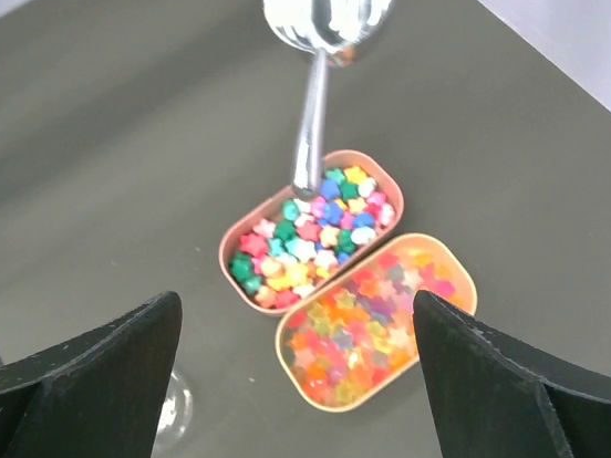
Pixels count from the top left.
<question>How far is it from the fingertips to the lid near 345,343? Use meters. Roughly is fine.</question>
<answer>Approximately 0.27 m.</answer>
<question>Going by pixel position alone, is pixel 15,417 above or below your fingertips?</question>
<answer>Pixel 15,417 appears below the fingertips in the picture.</answer>
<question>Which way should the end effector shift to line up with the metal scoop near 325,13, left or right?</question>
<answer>Right!</answer>
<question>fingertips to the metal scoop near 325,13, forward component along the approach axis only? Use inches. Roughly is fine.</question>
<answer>4 in ahead.</answer>
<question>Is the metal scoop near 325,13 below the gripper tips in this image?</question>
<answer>No.</answer>
